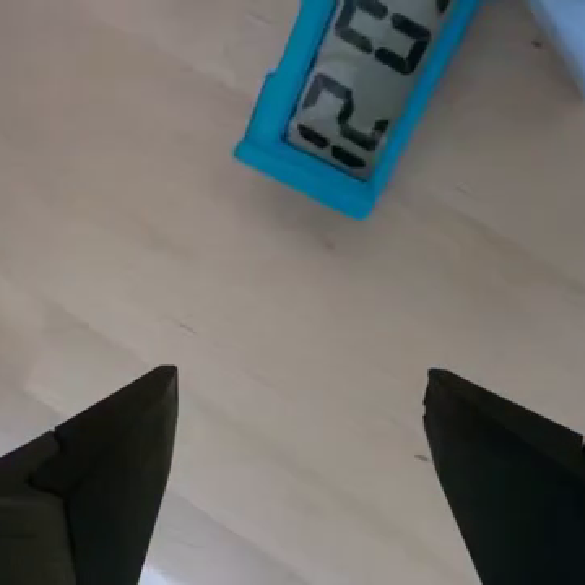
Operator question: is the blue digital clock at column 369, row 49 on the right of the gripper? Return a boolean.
true
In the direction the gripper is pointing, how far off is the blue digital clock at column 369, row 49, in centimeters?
2.3 centimeters forward.
